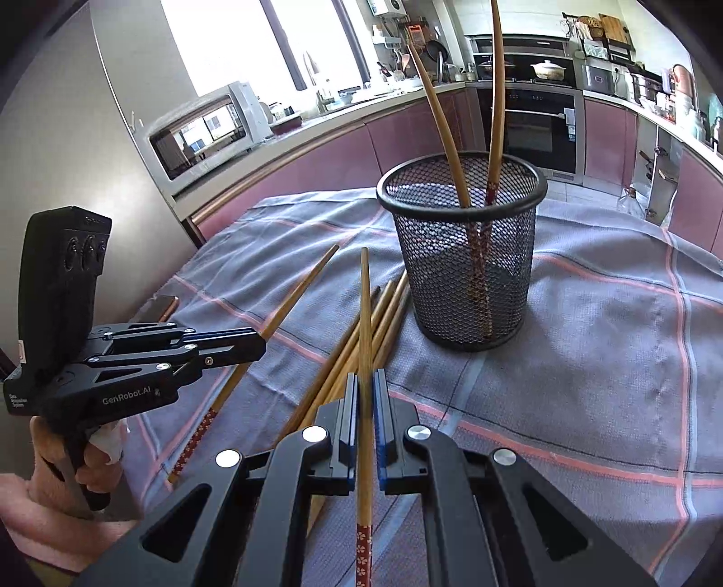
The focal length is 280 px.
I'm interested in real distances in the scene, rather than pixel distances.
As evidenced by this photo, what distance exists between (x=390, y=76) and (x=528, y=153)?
1228 millimetres

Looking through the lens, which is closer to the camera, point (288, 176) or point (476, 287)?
point (476, 287)

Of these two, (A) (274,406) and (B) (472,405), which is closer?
(B) (472,405)

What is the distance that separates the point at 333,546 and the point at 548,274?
9.18 inches

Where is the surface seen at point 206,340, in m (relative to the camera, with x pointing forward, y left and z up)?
(0.147, 0.093, -0.017)

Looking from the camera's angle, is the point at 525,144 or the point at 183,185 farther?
the point at 525,144

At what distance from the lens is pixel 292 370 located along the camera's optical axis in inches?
7.65

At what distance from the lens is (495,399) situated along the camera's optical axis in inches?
5.40

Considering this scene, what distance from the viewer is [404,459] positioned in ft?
0.239

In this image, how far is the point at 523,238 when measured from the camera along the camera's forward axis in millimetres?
112

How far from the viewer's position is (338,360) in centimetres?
18.4

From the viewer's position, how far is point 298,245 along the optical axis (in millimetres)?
315

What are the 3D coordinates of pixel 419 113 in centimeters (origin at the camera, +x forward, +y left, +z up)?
(113.0, -28.7, 102.0)

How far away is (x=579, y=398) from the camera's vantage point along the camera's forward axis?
0.117m

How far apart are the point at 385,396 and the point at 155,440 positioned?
22.6 centimetres

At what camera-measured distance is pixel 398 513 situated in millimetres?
112

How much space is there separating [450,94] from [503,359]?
1.972m
